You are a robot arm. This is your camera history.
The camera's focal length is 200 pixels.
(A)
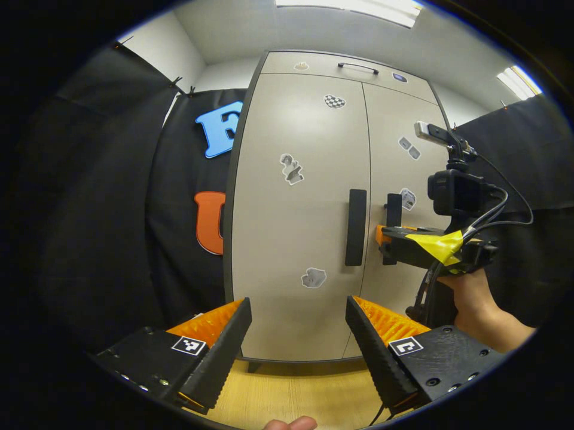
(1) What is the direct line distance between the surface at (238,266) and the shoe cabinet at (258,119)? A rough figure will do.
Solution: 32 cm
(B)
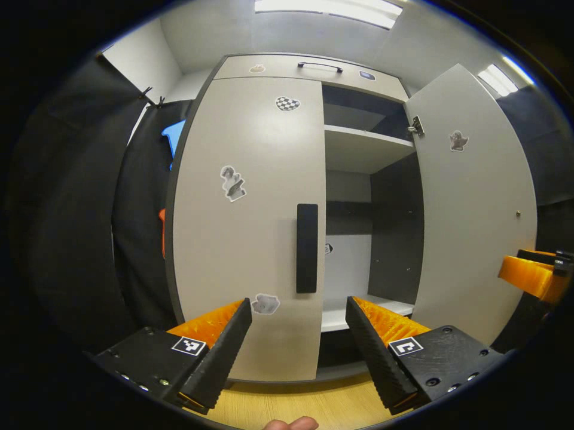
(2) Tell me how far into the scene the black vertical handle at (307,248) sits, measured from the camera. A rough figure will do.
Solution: 26 cm
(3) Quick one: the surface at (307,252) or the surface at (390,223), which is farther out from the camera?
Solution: the surface at (390,223)
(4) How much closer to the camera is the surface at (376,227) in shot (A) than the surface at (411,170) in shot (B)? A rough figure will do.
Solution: 7 cm
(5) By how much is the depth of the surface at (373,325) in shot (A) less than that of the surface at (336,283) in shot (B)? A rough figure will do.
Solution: 51 cm
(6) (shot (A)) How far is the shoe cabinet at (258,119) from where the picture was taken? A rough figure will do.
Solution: 33 cm
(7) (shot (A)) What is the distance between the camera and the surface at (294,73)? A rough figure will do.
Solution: 33 cm
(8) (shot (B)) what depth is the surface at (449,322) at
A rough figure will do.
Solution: 21 cm
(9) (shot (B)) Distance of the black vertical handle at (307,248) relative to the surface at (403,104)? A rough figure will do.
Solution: 48 cm
